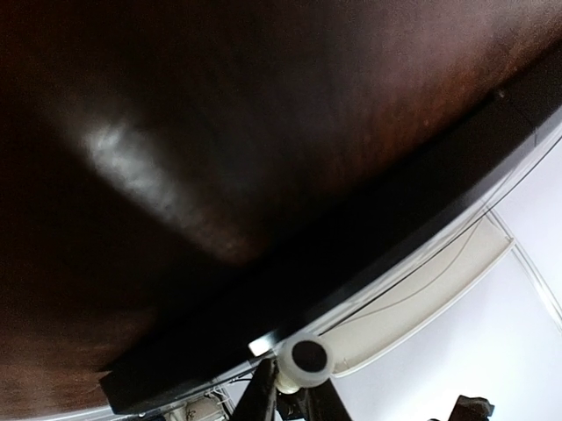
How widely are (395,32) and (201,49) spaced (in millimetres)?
24

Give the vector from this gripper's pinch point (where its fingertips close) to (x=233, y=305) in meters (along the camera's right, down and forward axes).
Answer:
(-0.014, -0.033, -0.027)

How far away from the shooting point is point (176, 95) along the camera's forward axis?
2.3 centimetres

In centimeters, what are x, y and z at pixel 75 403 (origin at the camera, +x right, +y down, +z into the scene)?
(-10.2, 8.9, 9.8)

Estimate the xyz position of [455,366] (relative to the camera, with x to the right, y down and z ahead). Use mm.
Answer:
(481, 424, 691)

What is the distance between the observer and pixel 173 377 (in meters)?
0.067

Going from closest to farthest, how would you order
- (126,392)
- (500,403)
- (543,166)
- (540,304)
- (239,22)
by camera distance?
(239,22), (126,392), (543,166), (500,403), (540,304)

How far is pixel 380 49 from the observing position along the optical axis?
3.1cm

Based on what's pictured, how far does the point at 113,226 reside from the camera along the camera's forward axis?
3.2cm

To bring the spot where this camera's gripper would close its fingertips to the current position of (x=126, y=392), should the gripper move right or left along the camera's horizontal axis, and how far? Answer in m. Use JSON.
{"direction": "left", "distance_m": 0.050}

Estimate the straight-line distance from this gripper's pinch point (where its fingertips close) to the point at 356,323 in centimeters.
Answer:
29.1

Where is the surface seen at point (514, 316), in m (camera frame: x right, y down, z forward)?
(0.686, 0.295, 0.689)

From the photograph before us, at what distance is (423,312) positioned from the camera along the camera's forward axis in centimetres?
33.2

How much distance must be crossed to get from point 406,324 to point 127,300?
355 mm

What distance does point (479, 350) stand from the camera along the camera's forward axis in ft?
2.254

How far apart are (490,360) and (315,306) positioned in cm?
93.4

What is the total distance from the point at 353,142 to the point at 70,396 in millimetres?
135

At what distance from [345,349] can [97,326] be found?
35.7 centimetres

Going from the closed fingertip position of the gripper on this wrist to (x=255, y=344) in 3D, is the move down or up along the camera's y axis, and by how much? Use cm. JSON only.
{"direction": "up", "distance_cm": 2.4}

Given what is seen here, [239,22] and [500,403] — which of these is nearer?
[239,22]

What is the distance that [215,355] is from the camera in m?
0.065

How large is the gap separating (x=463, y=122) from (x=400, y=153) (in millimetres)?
20

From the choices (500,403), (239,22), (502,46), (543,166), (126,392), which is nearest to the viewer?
(239,22)

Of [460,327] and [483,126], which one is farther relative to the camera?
[460,327]

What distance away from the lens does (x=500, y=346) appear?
0.671 meters

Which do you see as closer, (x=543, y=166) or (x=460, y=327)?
(x=543, y=166)

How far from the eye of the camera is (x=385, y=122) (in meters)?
0.046
